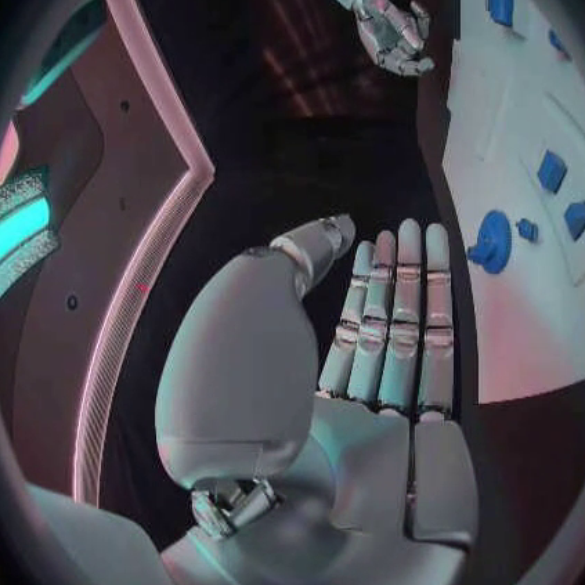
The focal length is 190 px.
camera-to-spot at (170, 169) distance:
1.3 metres
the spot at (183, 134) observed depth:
1.3 metres
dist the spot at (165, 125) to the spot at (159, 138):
0.1 metres
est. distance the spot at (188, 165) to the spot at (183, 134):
0.2 metres
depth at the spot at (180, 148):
1.3 metres
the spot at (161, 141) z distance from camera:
1.2 metres
